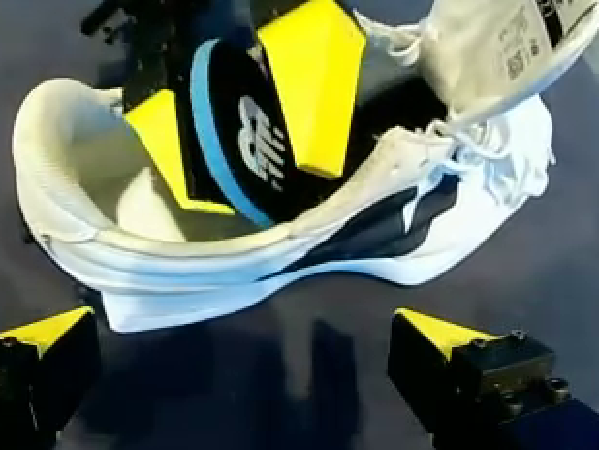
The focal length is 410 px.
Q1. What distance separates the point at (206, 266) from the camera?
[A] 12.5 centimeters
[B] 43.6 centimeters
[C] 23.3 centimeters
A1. A

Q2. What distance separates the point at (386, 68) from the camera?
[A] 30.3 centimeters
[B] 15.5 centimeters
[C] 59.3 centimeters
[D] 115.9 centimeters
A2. B

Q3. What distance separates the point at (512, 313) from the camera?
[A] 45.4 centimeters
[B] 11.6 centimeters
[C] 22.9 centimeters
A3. C

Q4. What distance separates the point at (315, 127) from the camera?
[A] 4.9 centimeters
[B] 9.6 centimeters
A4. B

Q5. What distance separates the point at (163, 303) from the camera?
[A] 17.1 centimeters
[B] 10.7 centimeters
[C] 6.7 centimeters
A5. A

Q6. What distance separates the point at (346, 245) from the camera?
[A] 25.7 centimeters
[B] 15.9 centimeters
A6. B

